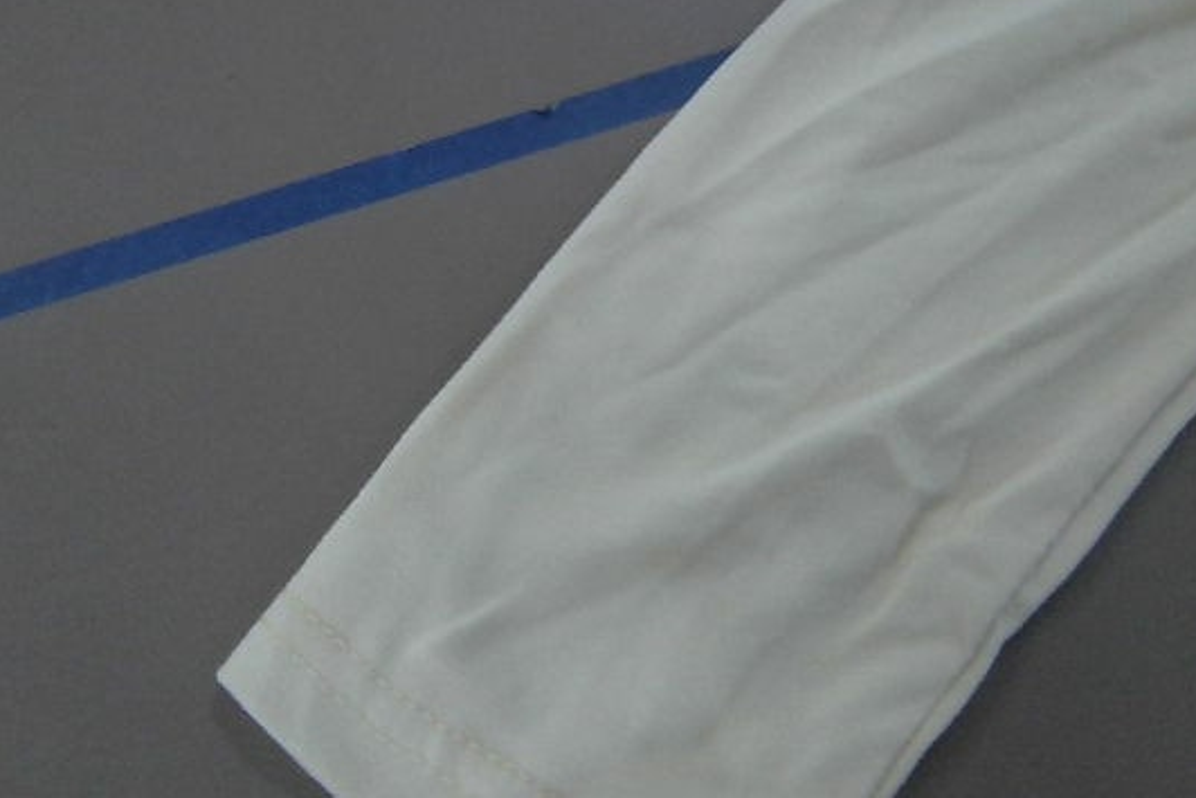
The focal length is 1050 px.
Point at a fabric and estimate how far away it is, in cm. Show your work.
Location: (720, 527)
Endpoints: (653, 139), (1107, 521)
Span in pixels = sqrt((1107 - 653)^2 + (521 - 139)^2) = 593 px
Actual span ≈ 11.1 cm
Depth = focal length * actual span / span in pixels = 1050 * 11.1 / 593 = 19.7 cm
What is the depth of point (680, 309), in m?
0.20
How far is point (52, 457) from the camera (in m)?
0.20
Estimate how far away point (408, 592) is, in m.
0.19
